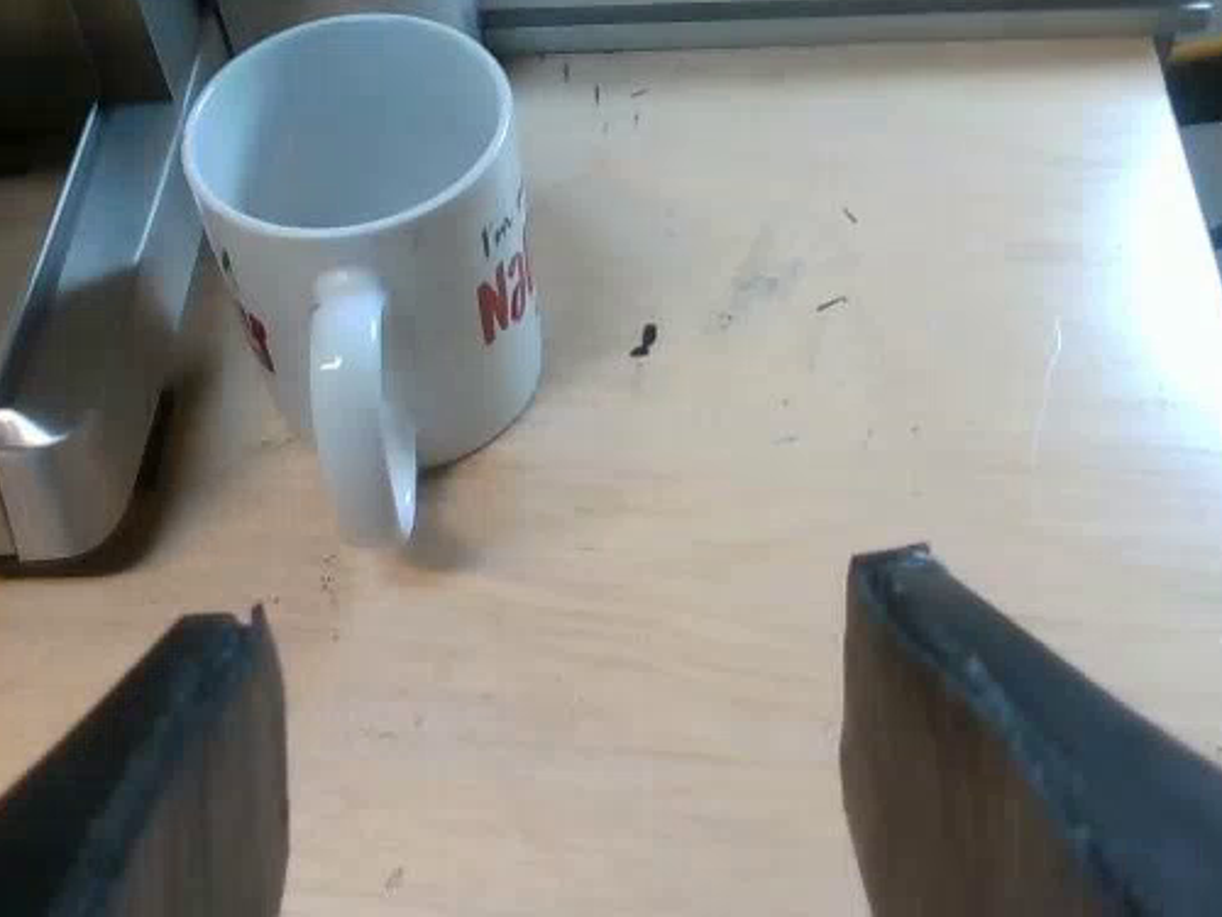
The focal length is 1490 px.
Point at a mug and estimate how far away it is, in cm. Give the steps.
Pixel: (353, 145)
Edge pixels: (310, 22), (460, 456)
Apparent size = sqrt((460 - 310)**2 + (456 - 22)**2) = 459 px
Real size ~ 12.1 cm
Distance from the camera = focal length * real size / apparent size = 1490 * 12.1 / 459 = 39.3 cm
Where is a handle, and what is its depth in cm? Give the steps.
Pixel: (362, 429)
Edge pixels: (331, 271), (386, 544)
Apparent size = sqrt((386 - 331)**2 + (544 - 271)**2) = 278 px
Real size ~ 6.7 cm
Distance from the camera = focal length * real size / apparent size = 1490 * 6.7 / 278 = 35.9 cm
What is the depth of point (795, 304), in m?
0.436
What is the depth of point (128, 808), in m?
0.090
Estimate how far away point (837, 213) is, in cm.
45.8
